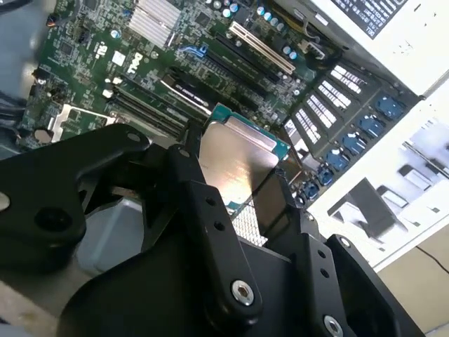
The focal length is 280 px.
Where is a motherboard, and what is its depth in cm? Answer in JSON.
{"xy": [150, 64], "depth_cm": 32.5}
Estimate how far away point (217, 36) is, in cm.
30.1
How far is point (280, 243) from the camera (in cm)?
11.4
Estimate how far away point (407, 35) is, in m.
0.177
